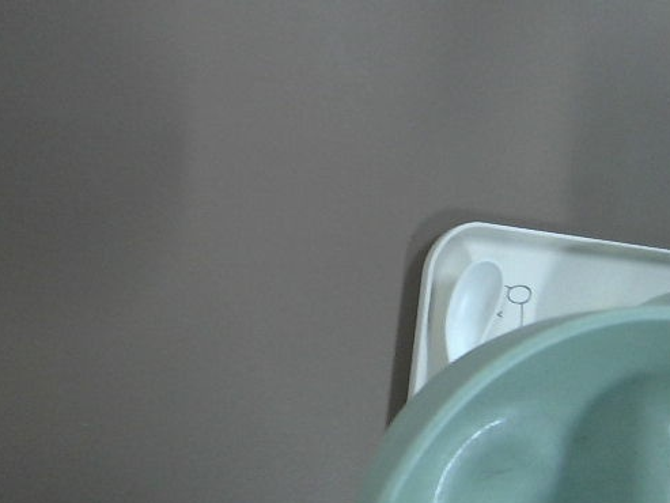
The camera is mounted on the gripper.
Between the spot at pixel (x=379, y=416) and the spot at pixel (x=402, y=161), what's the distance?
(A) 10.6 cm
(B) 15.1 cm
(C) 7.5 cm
B
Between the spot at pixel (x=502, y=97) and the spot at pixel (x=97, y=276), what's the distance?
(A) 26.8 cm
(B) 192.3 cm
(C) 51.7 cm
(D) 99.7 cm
A
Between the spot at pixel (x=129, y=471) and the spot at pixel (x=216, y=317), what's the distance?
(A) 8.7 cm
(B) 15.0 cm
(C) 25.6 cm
A
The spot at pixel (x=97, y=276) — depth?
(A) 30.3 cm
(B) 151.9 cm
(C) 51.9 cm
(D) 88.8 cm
A
